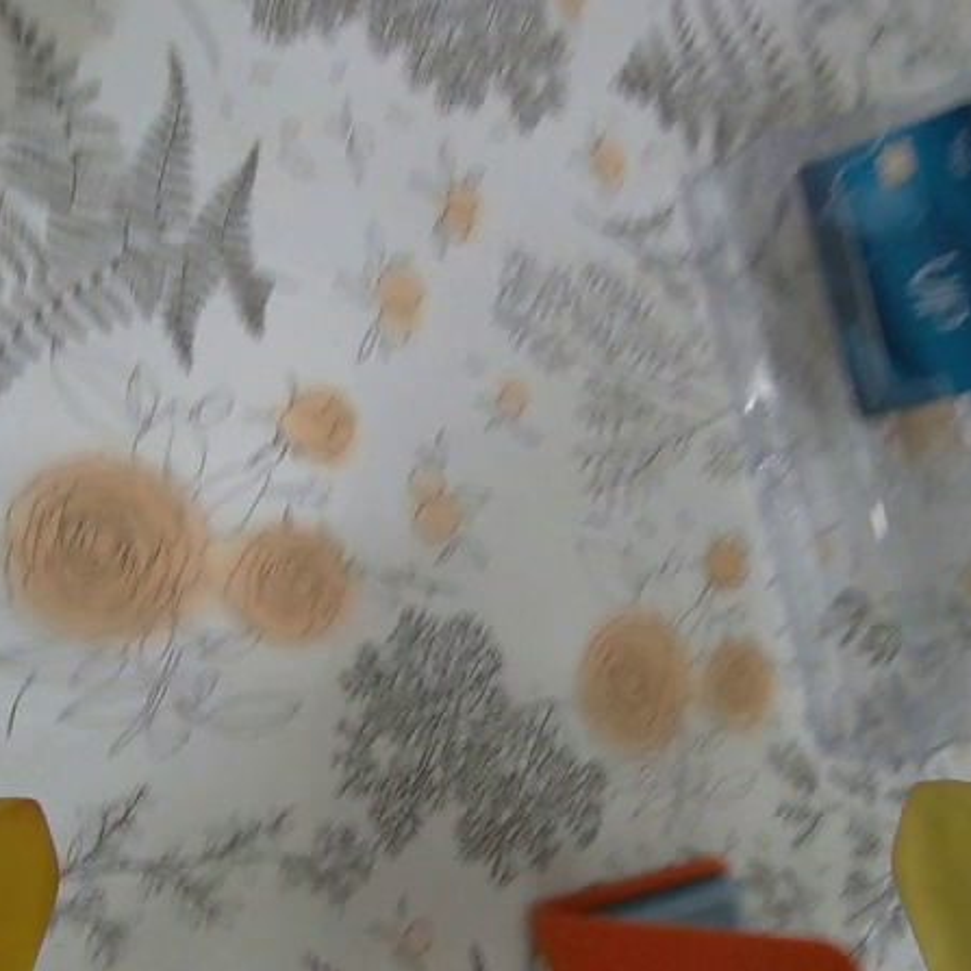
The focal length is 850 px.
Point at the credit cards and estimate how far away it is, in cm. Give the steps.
Pixel: (922, 248)
Endpoints: (882, 135), (962, 393)
Size in the image = sqrt((962 - 882)^2 + (393 - 135)^2) = 270 px
Actual size: about 8.4 cm
Distance from the camera = focal length * actual size / size in the image = 850 * 8.4 / 270 = 26.4 cm
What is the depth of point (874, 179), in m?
0.264
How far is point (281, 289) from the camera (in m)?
0.208
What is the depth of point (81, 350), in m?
0.184
